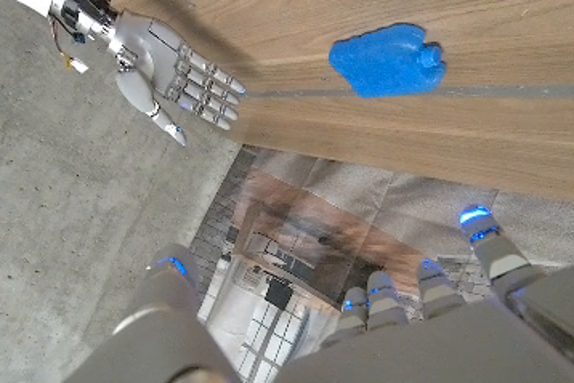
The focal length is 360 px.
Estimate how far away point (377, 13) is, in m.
0.389
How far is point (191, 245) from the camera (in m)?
1.150
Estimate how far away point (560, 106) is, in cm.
39.1
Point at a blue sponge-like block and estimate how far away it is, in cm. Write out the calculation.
Location: (384, 60)
Endpoints: (344, 77), (440, 49)
Span in pixels = √((440 − 344)² + (77 − 49)²) = 100 px
Actual span ≈ 12.6 cm
Distance from the camera = focal length × actual span / span in pixels = 360 × 12.6 / 100 = 45.4 cm
